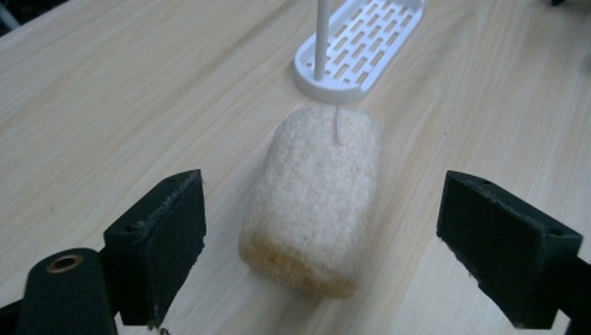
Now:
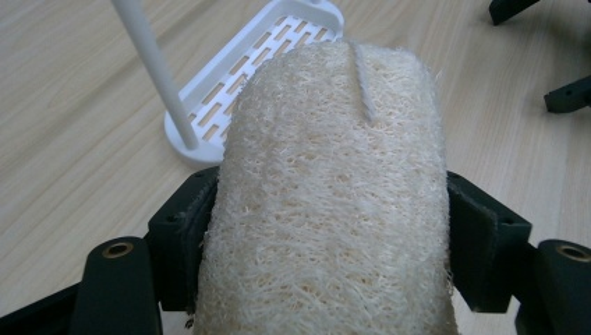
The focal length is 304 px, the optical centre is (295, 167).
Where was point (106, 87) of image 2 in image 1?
[239, 44]
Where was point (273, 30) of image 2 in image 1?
[364, 7]
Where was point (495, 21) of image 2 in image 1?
[553, 2]
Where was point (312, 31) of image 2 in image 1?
[396, 9]
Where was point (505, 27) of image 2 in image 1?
[562, 7]
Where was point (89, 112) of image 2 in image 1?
[229, 60]
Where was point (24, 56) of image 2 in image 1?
[175, 23]
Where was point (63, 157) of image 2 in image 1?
[215, 88]
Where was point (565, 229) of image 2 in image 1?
out of view
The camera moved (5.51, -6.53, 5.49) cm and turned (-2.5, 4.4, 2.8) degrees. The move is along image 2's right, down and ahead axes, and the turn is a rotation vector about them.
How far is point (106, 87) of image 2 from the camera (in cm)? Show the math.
Same point in image 1: (239, 44)
Lens distortion: small
With the camera's turn undone = (239, 44) rotated by (2.5, -4.4, -2.8) degrees = (207, 29)
Shift in x = 207 - 106 = 101 px
Pixels from centre = 207 - 295 = -88 px
Depth = (focal length · move right - pixels from centre · move ahead) / shift = (304 · 5.51 - (-88) · 5.49) / 101 = (1675.04 - (-483.12)) / 101 = 2158.16 / 101 = 21.4 cm
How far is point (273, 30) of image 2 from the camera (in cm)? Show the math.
Same point in image 1: (364, 7)
Lens distortion: small
With the camera's turn undone = (364, 7) rotated by (2.5, -4.4, -2.8) degrees = (333, -11)
Shift in x = 333 - 273 = 60 px
Pixels from centre = 333 - 295 = 38 px
Depth = (focal length · move right - pixels from centre · move ahead) / shift = (304 · 5.51 - 38 · 5.49) / 60 = (1675.04 - 208.62) / 60 = 1466.42 / 60 = 24.4 cm
